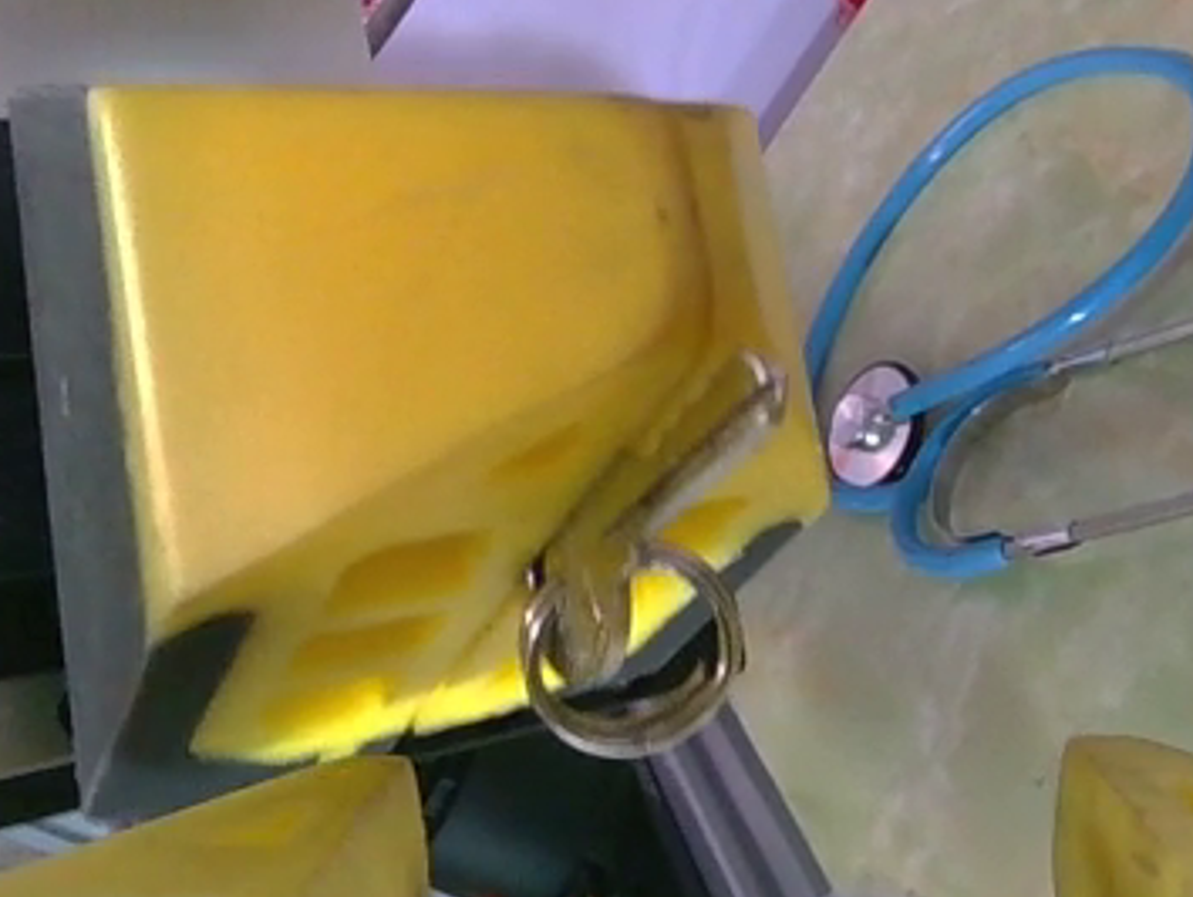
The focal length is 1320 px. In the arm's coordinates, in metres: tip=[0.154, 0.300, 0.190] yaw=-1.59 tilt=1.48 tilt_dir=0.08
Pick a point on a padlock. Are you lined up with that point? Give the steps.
Padlock: pixel (588, 608)
Where the gripper would land if lowered vertically: (738, 809)
Offset right in the picture: about 0.007 m (as if seen from straight overhead; perspective puts the point's pixel left of the landing spot)
Offset up in the picture: about 0.003 m
Picture right, in the arm's axes = (cos(yaw), sin(yaw)) = (cos(-1.59), sin(-1.59)) = (-0.019, -1.000)
Picture up, in the arm's axes = (-sin(yaw), cos(yaw)) = (1.000, -0.019)
Move = offset right * picture right + offset up * picture up = 0.007 * (-0.019, -1.000) + 0.003 * (1.000, -0.019) = (0.003, -0.007) m
New position = tip + move = (0.154, 0.300) + (0.003, -0.007) = (0.157, 0.293) m
Distance to move = sqrt(0.003^2 + (-0.007)^2) = 0.008 m
Lined up (within 0.02 m)? 0.008 < 0.02, so yes
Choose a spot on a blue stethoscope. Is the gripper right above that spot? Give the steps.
Blue stethoscope: pixel (881, 423)
Where the gripper would land if lowered vertically: (738, 809)
Offset right in the picture: about -0.108 m (as if seen from straight overhead; perspective puts the point's pixel right of the landing spot)
Offset up in the picture: about 0.279 m
Picture right, in the arm's axes = (cos(yaw), sin(yaw)) = (cos(-1.59), sin(-1.59)) = (-0.019, -1.000)
Picture up, in the arm's axes = (-sin(yaw), cos(yaw)) = (1.000, -0.019)
Move = offset right * picture right + offset up * picture up = -0.108 * (-0.019, -1.000) + 0.279 * (1.000, -0.019) = (0.281, 0.103) m
New position = tip + move = (0.154, 0.300) + (0.281, 0.103) = (0.435, 0.403) m
Distance to move = sqrt(0.281^2 + 0.103^2) = 0.299 m
Lined up (within 0.02 m)? 0.299 >= 0.02, so no
